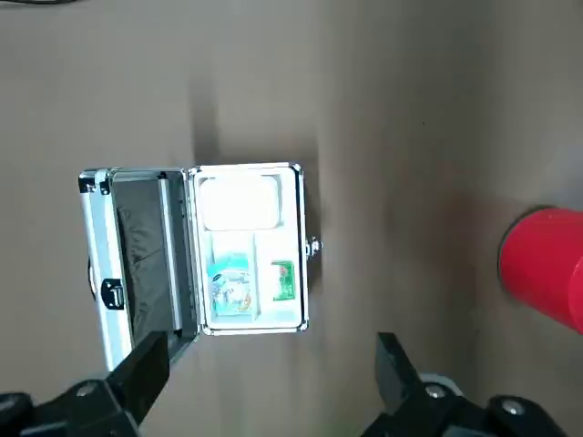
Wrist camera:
[request] Please determine how far apart the surface at x=281, y=100 and the silver case at x=204, y=250 are. Report lengths in centimetres. Number only.
[reply] 28.1
[request] Distance between the surface at x=250, y=45 and the surface at x=424, y=369 please
Report lengths in centimetres. Number only.
[reply] 66.3
[request] Distance from the surface at x=453, y=415 to the surface at x=191, y=76 (centimetres)? Number only.
[reply] 61.9
